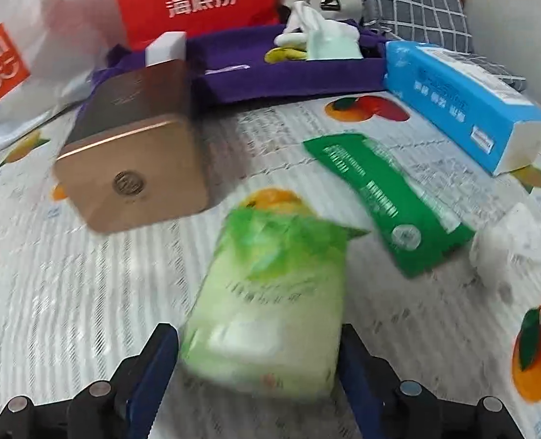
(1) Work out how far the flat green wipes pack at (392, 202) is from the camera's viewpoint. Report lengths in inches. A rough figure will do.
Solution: around 7 inches
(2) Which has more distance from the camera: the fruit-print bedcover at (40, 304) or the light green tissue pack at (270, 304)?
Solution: the fruit-print bedcover
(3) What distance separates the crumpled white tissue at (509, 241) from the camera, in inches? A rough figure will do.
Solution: around 5 inches
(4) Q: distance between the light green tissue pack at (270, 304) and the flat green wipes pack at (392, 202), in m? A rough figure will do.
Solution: around 0.10 meters
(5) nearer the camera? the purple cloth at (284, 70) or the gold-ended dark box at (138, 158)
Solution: the gold-ended dark box
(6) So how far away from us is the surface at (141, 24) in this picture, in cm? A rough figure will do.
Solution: around 33 centimeters
